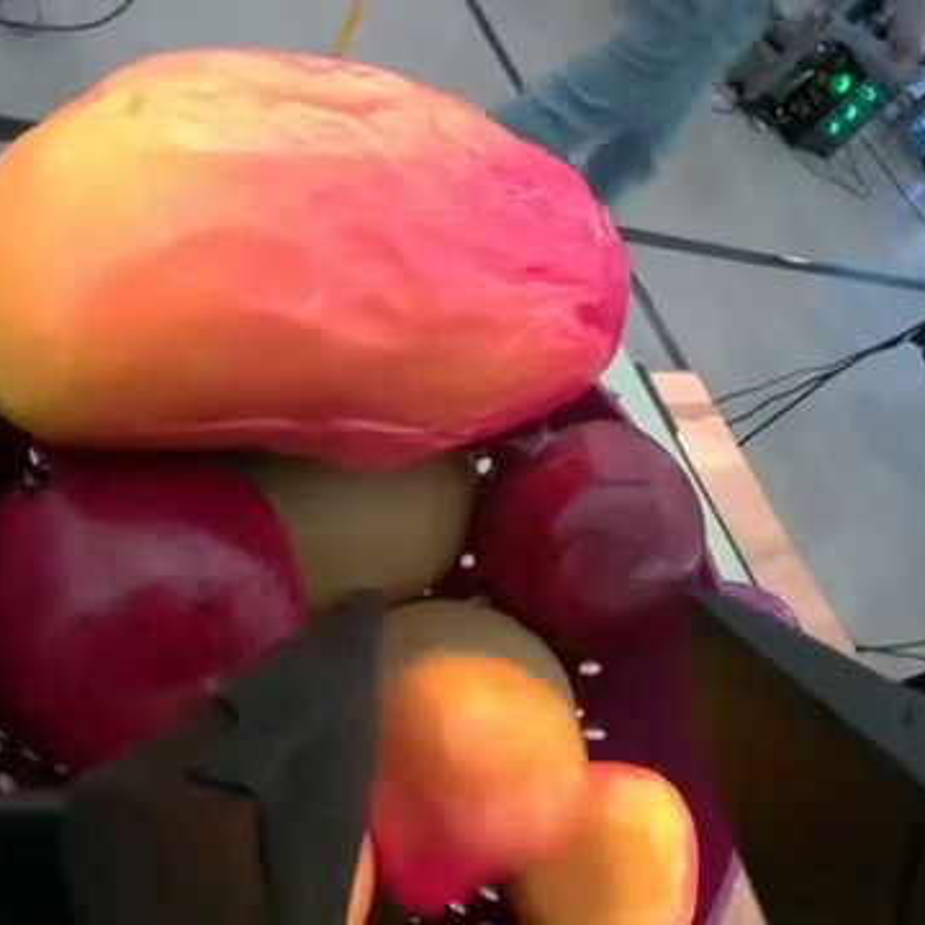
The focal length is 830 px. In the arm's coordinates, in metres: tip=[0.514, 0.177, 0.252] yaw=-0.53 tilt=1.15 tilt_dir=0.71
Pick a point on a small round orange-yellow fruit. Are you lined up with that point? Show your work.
Small round orange-yellow fruit: at (617, 882)
Going straight down, the gripper lands at: (422, 682)
Error right in the image ≈ 0.032 m
Error up in the image ≈ -0.024 m
Image right, in the arm's axes = (cos(yaw), sin(yaw)) = (cos(-0.53), sin(-0.53)) = (0.863, -0.506)
Image up, in the arm's axes = (-sin(yaw), cos(yaw)) = (0.506, 0.863)
Move = error right × image right + error up × image up = 0.032 × (0.863, -0.506) + (-0.024) × (0.506, 0.863) = (0.015, -0.037) m
New position = tip + move = (0.514, 0.177) + (0.015, -0.037) = (0.529, 0.140) m
Distance to move = √(0.015² + (-0.037)²) = 0.040 m
Lined up (within 0.02 m)? 0.040 ≥ 0.02, so no
